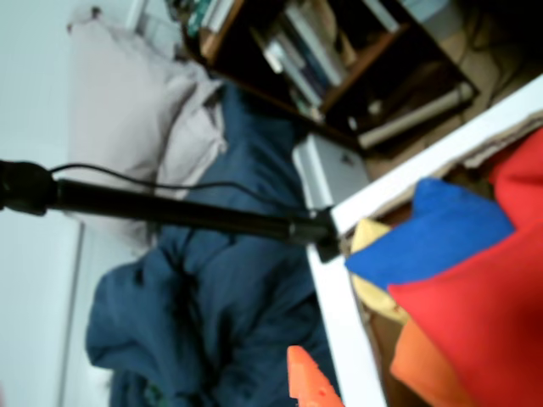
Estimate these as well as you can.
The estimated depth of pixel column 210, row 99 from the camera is 71.3 centimeters.
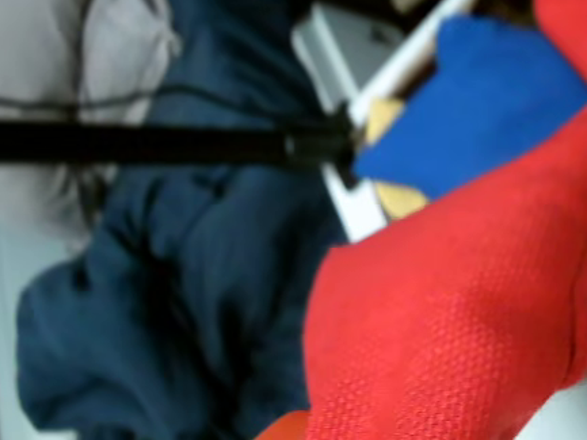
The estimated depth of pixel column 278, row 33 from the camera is 64.7 centimeters.
